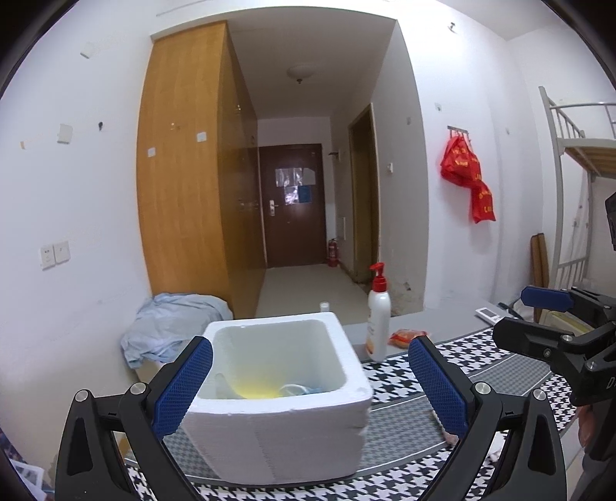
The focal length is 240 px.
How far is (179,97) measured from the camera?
104.6cm

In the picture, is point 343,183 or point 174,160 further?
point 343,183

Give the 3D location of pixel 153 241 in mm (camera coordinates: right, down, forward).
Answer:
(-1007, -173, 1279)

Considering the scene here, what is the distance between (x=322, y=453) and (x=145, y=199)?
1.594 m

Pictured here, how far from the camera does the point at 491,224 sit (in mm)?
1386

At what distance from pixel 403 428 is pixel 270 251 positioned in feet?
12.375

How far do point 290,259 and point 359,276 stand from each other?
140.0cm

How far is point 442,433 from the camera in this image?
0.798 ft

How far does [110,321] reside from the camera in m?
0.875

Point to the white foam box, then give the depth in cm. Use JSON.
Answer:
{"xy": [277, 385], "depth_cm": 33.4}

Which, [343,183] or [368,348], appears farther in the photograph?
[343,183]

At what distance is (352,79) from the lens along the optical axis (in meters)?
2.058

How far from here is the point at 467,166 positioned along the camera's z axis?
1.127 meters

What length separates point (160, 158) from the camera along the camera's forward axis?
1148mm

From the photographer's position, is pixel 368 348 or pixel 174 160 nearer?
pixel 368 348

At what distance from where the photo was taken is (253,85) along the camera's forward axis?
7.017 ft

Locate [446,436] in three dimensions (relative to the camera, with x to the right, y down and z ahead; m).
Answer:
(0.194, 0.239, 0.231)

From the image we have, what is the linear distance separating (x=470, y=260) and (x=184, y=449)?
1.840m
